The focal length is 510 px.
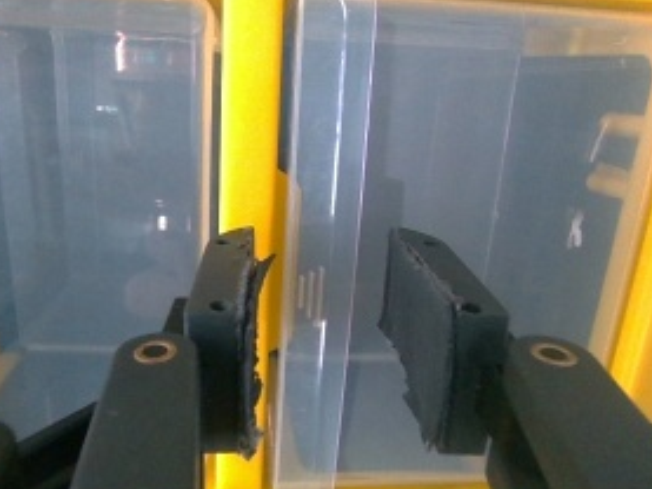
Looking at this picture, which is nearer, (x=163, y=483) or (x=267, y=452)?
(x=163, y=483)

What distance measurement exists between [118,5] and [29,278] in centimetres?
11.9

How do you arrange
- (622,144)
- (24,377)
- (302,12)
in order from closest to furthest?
(302,12), (622,144), (24,377)

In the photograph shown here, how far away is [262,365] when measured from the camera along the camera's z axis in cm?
11.8

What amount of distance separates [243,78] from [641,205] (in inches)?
3.69

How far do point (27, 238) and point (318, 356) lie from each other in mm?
118

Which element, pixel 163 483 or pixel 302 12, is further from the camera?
pixel 302 12

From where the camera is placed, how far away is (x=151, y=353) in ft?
0.232

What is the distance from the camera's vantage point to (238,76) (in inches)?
3.87

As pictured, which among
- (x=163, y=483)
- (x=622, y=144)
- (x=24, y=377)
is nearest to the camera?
(x=163, y=483)

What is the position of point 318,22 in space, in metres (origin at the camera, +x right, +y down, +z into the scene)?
(-0.001, -0.040, 0.091)

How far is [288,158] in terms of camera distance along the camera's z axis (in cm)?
10.4

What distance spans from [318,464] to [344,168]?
0.059 meters

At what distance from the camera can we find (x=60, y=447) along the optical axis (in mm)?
64

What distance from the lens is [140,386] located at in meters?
0.062

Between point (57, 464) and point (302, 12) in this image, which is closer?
point (57, 464)

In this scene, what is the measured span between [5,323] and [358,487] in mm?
132

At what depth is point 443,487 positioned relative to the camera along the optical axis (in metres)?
0.119

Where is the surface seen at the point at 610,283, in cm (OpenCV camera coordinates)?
(5.8, 0.8, 11.1)

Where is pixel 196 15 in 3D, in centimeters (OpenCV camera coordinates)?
(-2.6, -4.7, 10.1)

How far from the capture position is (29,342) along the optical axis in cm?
17.4

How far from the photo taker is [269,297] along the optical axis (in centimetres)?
9.5
